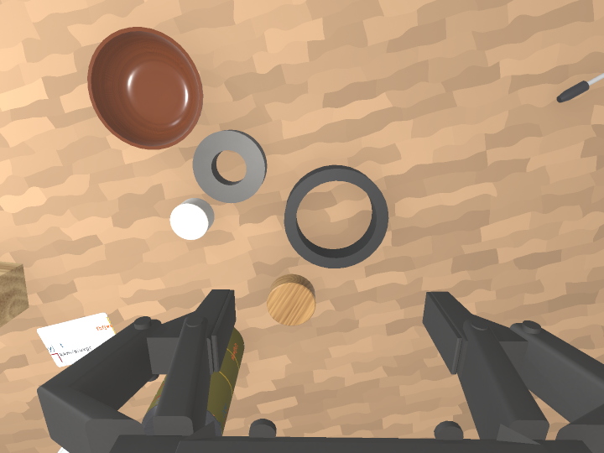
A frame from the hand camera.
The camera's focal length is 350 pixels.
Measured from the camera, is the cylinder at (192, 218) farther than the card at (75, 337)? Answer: no
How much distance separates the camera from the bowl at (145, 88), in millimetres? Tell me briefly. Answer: The distance from the camera to the bowl at (145, 88) is 310 millimetres.
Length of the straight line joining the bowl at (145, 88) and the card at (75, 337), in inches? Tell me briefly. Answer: Taking depth into account, the bowl at (145, 88) and the card at (75, 337) are 11.4 inches apart.
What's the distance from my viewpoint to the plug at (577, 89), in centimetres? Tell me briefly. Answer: Measured from the camera, the plug at (577, 89) is 30.3 centimetres away.
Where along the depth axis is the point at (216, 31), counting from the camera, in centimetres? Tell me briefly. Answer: The z-distance from the camera to the point at (216, 31) is 29.9 centimetres.
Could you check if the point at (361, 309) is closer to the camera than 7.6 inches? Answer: no
